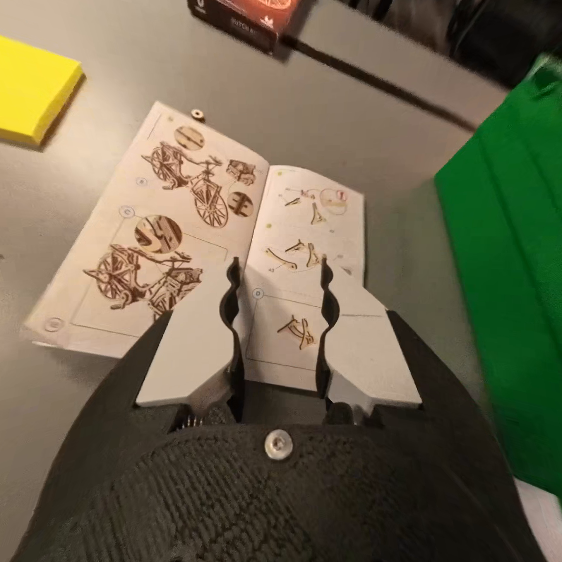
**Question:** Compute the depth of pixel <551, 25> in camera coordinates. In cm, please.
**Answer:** That's 117.5 centimeters.

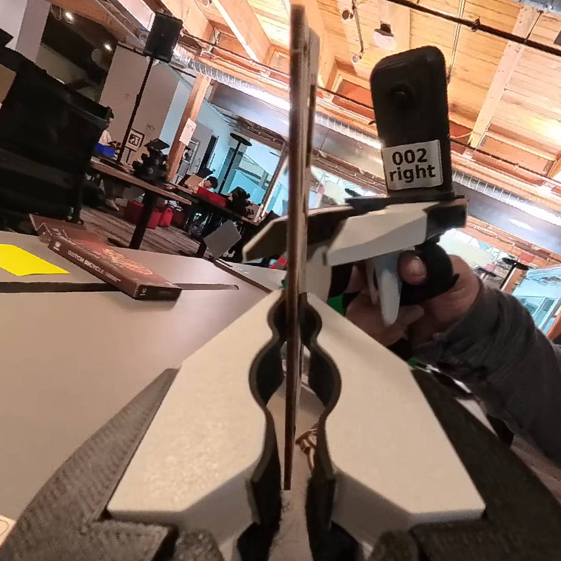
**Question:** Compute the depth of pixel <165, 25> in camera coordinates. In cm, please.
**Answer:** That's 337.6 centimeters.

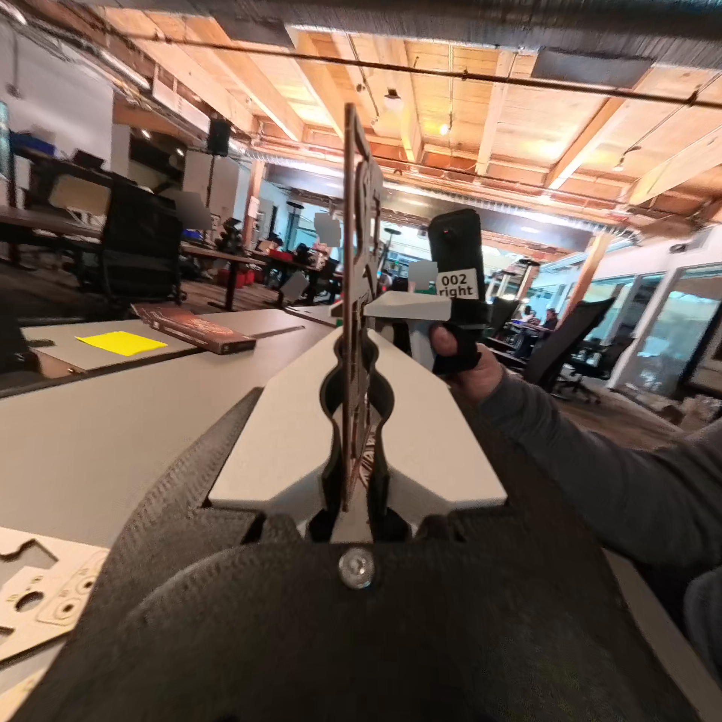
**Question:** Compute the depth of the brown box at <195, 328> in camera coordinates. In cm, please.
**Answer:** That's 53.5 centimeters.

